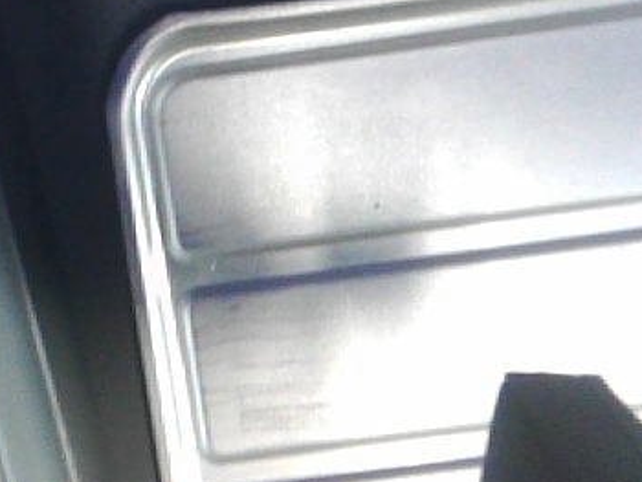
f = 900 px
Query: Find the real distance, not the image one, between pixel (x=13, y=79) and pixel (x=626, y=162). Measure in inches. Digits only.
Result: 3.9
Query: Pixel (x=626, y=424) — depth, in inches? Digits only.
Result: 4.3
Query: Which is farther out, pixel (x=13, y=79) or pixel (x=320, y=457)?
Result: pixel (x=320, y=457)
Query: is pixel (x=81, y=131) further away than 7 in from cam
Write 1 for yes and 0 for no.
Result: 0
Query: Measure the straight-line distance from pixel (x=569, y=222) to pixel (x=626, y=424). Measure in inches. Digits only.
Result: 2.1
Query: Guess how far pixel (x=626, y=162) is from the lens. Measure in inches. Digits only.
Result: 6.1
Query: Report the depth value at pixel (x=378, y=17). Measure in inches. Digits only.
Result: 5.5
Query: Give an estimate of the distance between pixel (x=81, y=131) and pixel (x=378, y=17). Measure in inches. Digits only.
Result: 1.9
